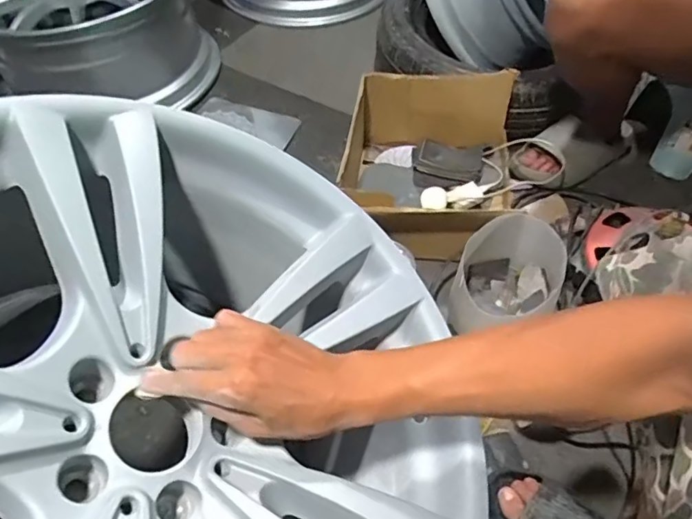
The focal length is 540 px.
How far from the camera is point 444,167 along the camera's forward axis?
1.020 meters

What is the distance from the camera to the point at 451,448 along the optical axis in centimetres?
48.6

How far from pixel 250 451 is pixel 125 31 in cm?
95.8

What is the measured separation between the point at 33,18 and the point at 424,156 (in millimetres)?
790

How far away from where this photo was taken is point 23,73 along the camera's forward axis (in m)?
1.100

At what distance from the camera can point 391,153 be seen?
1.067 m

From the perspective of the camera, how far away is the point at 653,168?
1.046m

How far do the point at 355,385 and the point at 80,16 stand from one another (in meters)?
0.983

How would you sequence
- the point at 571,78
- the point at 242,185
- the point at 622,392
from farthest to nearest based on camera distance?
1. the point at 571,78
2. the point at 242,185
3. the point at 622,392

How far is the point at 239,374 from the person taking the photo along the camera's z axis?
380 mm

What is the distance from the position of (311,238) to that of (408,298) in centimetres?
11.9

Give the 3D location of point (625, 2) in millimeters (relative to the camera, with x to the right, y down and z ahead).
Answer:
(325, -298, 629)

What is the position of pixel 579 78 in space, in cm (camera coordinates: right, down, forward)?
(33.8, -26.2, 78.5)

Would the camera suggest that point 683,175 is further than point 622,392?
Yes

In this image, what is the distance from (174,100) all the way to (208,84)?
0.289 ft

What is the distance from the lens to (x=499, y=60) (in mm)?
1097

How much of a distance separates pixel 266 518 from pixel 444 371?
0.169 meters

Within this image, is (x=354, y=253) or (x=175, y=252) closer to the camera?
(x=354, y=253)

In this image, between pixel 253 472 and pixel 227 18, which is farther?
pixel 227 18

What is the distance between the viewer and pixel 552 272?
76.5cm

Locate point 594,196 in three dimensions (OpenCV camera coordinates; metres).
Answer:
(0.460, -0.116, 1.002)

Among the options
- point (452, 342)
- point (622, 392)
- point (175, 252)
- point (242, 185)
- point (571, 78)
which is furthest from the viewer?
point (571, 78)

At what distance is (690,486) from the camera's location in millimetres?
425
